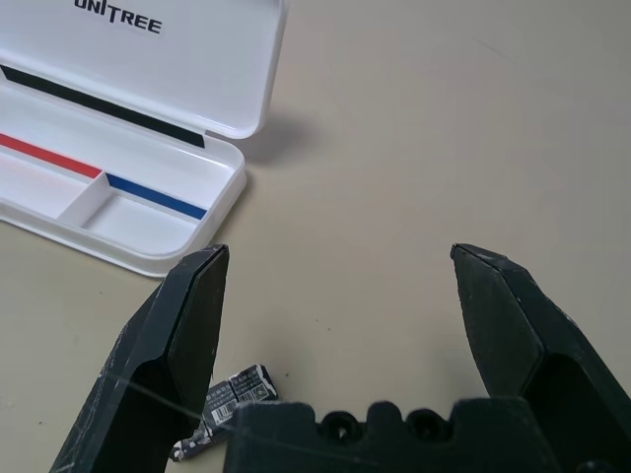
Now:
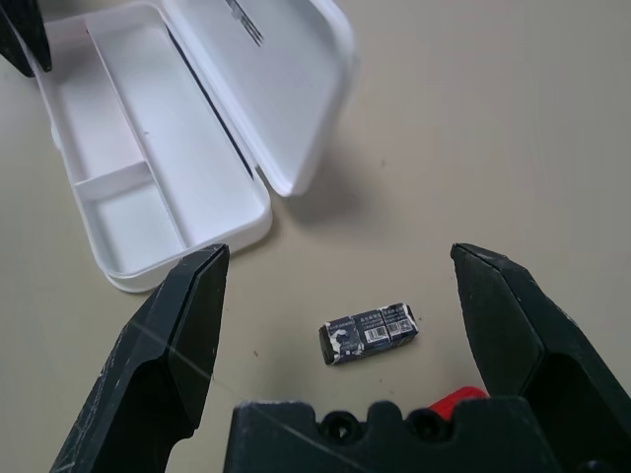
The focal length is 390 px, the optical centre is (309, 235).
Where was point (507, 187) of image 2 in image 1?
[364, 211]
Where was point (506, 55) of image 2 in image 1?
[349, 82]
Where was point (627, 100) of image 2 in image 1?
[462, 111]
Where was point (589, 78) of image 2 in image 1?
[427, 95]
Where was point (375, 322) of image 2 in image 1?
[223, 397]
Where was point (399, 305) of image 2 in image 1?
[252, 369]
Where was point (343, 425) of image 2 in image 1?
on the gripper
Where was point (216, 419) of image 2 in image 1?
out of view
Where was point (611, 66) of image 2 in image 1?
[444, 83]
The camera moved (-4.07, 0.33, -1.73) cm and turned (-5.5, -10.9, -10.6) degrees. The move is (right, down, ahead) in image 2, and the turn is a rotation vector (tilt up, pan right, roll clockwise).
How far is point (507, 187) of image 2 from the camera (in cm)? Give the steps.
Same point in image 1: (364, 211)
Lens distortion: small
Without the rotation = (364, 211) rotated by (5.5, 10.9, 10.6) degrees = (451, 189)
Disparity in x = 451 - 507 = -56 px
Pixels from centre = 451 - 309 = 142 px
Depth = (focal length * move right - pixels from centre * move ahead) / disparity = (390 * (-4.07) - 142 * (-1.73)) / (-56) = (-1587.3 - (-245.66)) / (-56) = -1341.64 / (-56) = 24.0 cm
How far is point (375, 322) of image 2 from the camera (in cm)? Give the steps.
Same point in image 1: (223, 397)
Lens distortion: small
Without the rotation = (223, 397) rotated by (5.5, 10.9, 10.6) degrees = (277, 340)
Disparity in x = 277 - 375 = -98 px
Pixels from centre = 277 - 309 = -32 px
Depth = (focal length * move right - pixels from centre * move ahead) / disparity = (390 * (-4.07) - (-32) * (-1.73)) / (-98) = (-1587.3 - 55.36) / (-98) = -1642.66 / (-98) = 16.8 cm
